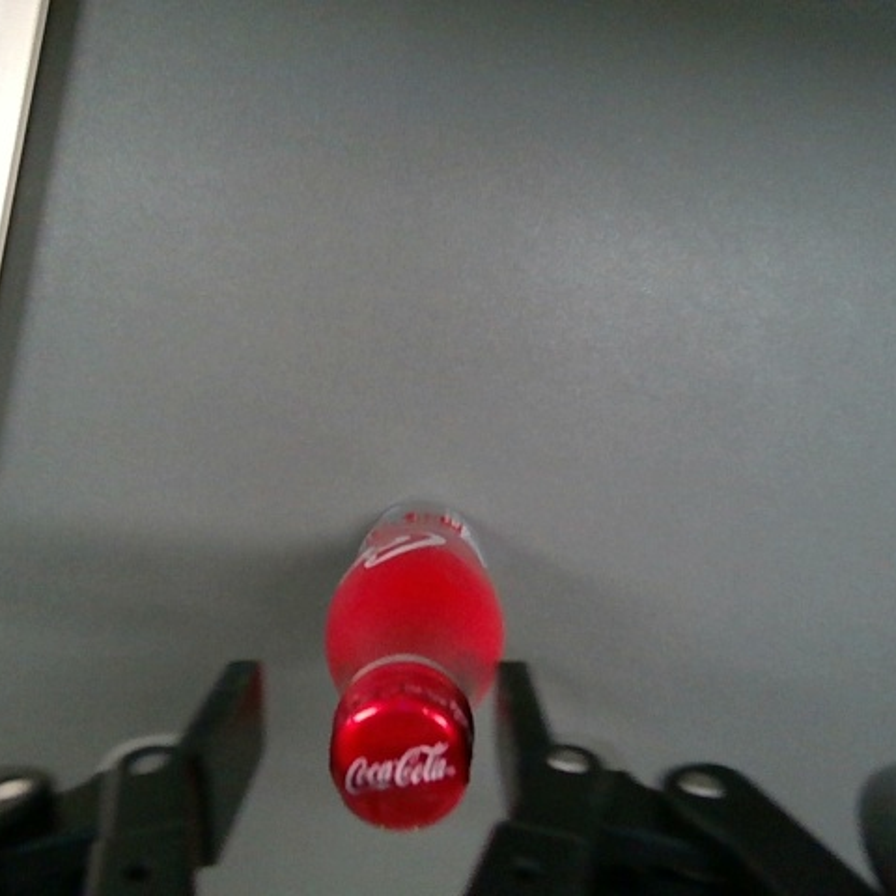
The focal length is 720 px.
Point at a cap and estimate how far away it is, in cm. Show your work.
Location: (402, 717)
Opposite edges: (401, 661), (401, 827)
Span in the image = 827 − 661 = 166 px
Physical span ≈ 3.0 cm
Depth = focal length × physical span ÷ span in the image = 720 × 3.0 ÷ 166 = 13.0 cm
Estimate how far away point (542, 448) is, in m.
0.305
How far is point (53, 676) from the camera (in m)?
0.311
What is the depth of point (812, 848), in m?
0.086
